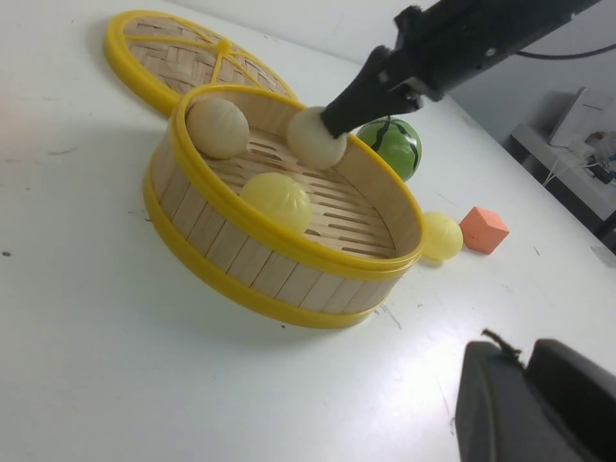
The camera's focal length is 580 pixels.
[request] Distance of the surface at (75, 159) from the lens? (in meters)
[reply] 0.414
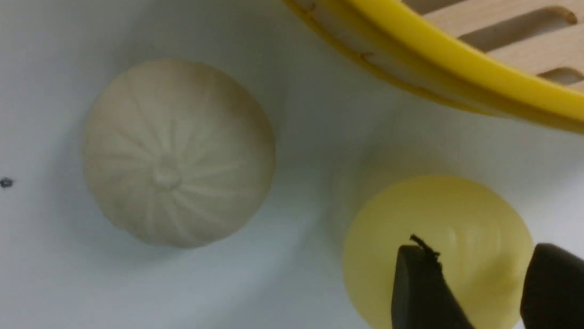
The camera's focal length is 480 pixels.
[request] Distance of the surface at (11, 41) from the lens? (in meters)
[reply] 0.143
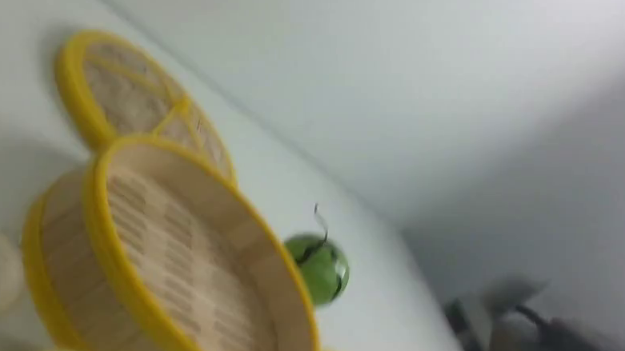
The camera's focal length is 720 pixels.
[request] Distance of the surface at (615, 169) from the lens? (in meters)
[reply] 1.258
